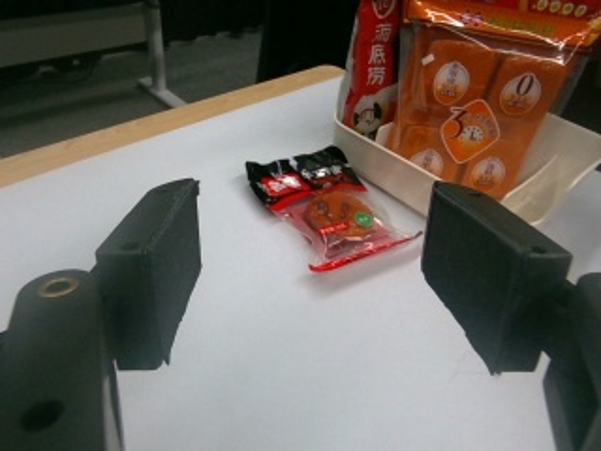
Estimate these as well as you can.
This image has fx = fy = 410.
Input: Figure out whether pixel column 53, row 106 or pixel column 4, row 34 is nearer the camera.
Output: pixel column 4, row 34
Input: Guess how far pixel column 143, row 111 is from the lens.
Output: 70.8 inches
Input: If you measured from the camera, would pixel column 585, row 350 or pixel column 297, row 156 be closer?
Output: pixel column 585, row 350
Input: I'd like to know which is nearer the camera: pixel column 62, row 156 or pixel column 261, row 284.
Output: pixel column 261, row 284
